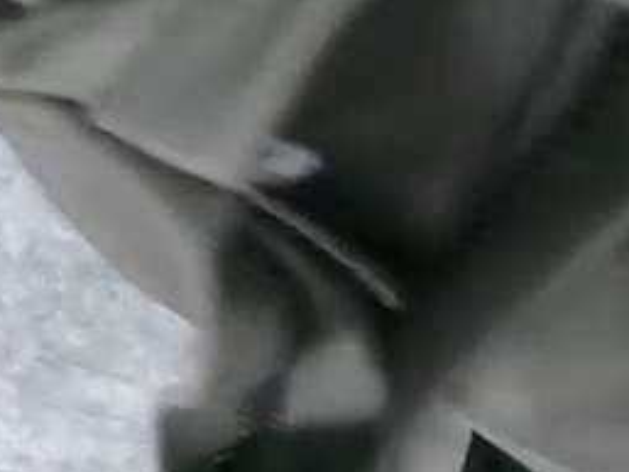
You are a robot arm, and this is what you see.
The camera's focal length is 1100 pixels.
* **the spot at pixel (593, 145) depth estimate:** 124mm
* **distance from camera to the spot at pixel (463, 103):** 127mm
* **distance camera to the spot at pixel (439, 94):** 127mm
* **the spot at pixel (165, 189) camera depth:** 129mm
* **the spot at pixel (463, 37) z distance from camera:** 123mm
